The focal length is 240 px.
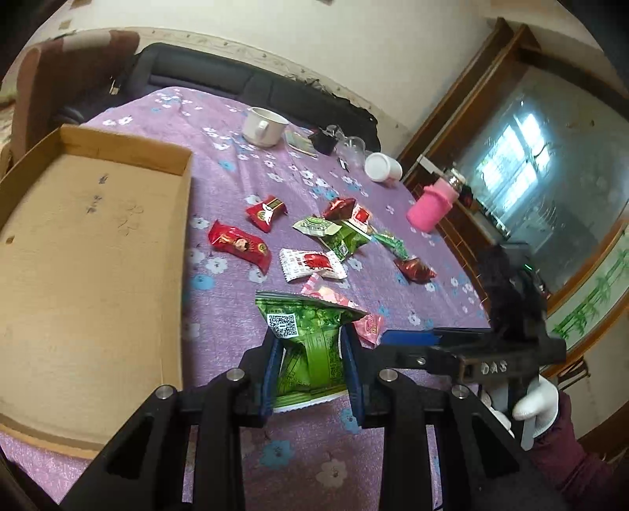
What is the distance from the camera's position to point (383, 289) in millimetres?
317

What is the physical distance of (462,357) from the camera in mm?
125

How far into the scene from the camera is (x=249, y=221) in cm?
26.9

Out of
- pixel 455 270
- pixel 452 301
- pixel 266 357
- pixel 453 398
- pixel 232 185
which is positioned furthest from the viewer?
pixel 455 270

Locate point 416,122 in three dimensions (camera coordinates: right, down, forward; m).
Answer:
(0.891, -1.217, 1.651)

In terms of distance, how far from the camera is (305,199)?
36.7 cm

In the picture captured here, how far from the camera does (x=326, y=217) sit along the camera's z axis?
31.9cm

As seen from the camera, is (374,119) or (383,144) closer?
(374,119)

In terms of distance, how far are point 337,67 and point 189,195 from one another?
1710 mm

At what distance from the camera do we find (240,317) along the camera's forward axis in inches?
7.29

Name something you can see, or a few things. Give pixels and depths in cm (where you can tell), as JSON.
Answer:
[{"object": "cardboard tray", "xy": [91, 252]}, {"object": "green snack packet", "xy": [307, 346], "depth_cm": 10.1}]

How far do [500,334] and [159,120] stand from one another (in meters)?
0.570

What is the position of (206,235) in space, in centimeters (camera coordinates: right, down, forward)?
(-10.3, -3.0, 22.3)

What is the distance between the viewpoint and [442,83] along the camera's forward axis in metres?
1.363

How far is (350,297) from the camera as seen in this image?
27.1 cm

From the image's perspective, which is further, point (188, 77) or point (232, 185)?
point (188, 77)

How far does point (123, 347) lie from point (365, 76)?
196.6 centimetres

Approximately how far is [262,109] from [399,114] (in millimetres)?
1692
